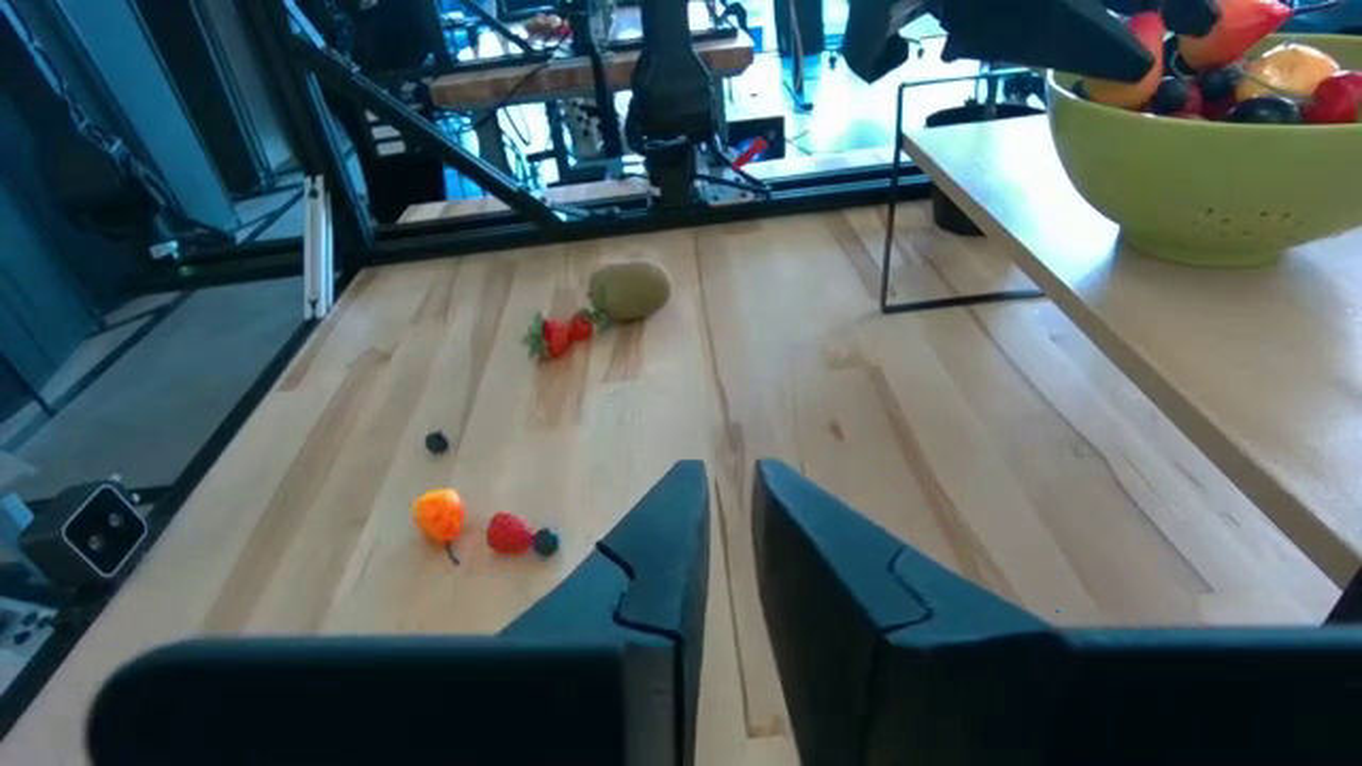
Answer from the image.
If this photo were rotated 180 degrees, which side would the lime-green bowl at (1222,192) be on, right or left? left
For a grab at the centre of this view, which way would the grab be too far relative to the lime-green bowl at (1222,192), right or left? left
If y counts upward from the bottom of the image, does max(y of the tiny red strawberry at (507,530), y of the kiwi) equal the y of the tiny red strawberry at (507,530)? no
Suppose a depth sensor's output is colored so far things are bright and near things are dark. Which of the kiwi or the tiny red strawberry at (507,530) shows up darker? the tiny red strawberry
